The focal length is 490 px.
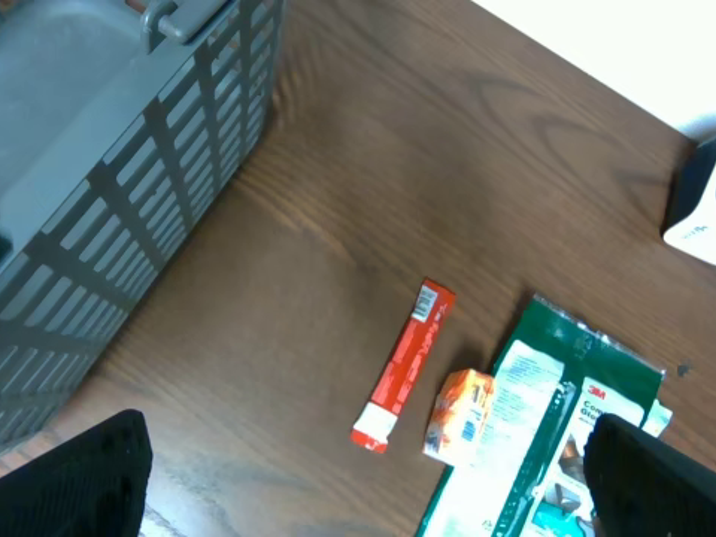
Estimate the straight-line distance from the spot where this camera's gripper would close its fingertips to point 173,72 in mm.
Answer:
189

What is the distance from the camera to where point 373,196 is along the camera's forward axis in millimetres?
470

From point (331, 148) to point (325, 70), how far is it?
8.9 centimetres

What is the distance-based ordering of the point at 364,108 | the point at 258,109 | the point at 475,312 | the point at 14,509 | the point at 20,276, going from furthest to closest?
the point at 364,108
the point at 475,312
the point at 258,109
the point at 20,276
the point at 14,509

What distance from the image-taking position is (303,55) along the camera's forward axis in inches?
19.63

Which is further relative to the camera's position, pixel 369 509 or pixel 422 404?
pixel 422 404

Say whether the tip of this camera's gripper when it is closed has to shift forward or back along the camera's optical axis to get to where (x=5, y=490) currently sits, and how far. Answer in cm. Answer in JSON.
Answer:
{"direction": "back", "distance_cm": 3.1}

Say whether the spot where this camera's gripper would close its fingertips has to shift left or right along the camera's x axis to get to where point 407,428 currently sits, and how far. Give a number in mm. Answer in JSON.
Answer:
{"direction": "right", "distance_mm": 42}

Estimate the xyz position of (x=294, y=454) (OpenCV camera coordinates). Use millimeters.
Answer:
(-52, 153, 400)

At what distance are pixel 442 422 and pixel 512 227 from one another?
0.212 metres

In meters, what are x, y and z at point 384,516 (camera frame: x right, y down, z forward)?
(0.022, 0.206, 0.398)

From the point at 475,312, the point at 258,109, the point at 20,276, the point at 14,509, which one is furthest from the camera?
the point at 475,312

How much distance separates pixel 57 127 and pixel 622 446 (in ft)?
1.604

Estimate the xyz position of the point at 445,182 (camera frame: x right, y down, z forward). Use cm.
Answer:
(8.8, -8.7, 48.7)

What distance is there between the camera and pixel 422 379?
432 millimetres

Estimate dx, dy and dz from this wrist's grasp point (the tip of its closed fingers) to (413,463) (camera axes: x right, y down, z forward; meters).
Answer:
(0.046, 0.133, 0.318)

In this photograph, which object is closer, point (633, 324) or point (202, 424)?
point (202, 424)

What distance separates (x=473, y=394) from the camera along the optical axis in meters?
0.381

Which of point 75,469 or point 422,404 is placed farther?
point 422,404

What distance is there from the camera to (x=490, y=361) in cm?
44.7

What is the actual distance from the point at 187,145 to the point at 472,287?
292mm

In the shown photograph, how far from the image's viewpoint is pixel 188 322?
413 millimetres

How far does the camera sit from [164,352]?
405mm

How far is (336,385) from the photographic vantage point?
0.419 m

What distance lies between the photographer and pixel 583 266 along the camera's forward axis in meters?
0.488

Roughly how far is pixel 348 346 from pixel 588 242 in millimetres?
275

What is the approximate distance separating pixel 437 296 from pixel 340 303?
90 mm
